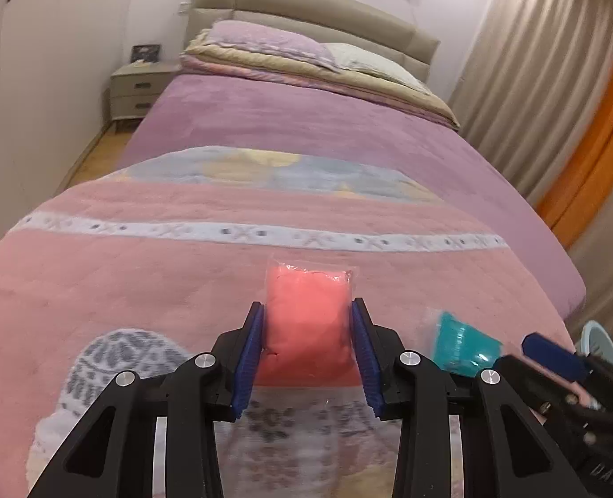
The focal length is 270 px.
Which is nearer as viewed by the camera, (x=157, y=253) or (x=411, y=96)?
(x=157, y=253)

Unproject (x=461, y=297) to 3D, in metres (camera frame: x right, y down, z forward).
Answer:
(0.121, 0.039, 0.188)

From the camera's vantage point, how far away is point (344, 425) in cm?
11.6

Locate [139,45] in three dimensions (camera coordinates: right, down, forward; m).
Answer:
(-1.229, -1.472, 1.290)

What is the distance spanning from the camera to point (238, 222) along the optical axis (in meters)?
0.177

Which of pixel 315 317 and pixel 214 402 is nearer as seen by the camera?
pixel 214 402

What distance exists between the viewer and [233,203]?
189mm

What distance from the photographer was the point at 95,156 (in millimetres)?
1253

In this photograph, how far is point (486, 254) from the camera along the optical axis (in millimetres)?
233

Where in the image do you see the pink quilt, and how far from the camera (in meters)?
(130, 285), 0.128 meters

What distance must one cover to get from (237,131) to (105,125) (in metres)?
1.513

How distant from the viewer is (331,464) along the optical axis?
3.97 inches

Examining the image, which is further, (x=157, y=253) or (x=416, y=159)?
(x=416, y=159)

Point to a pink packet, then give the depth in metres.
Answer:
(307, 320), 0.114 metres

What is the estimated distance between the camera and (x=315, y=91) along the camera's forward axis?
115.1 cm

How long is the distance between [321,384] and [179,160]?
0.207 m

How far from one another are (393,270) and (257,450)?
0.143 m

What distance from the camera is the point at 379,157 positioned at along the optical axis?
78.8cm

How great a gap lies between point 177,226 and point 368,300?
0.129 meters
